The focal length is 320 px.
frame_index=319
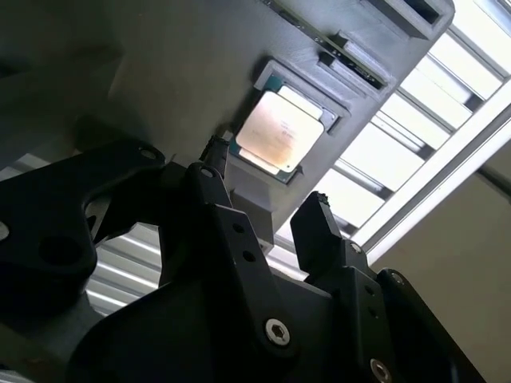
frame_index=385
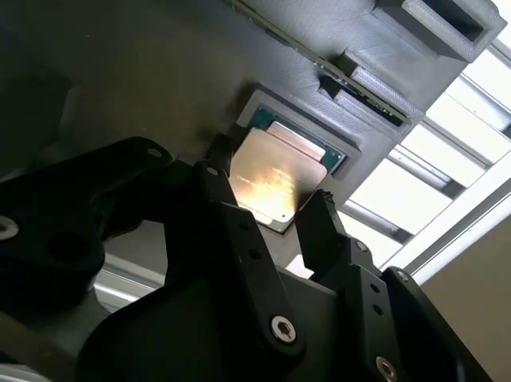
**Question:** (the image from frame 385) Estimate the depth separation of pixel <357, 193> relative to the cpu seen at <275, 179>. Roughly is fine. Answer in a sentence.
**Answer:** Depth difference is 3 cm.

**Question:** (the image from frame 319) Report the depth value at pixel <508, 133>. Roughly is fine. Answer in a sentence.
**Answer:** Its depth is about 21 cm.

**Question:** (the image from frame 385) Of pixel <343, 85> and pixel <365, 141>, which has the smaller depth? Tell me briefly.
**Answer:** Pixel <343, 85>.

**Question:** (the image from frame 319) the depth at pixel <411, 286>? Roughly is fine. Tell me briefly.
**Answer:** Looks like 11 cm.

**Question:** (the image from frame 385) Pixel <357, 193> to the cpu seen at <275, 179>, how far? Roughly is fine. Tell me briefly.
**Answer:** approx 6 cm

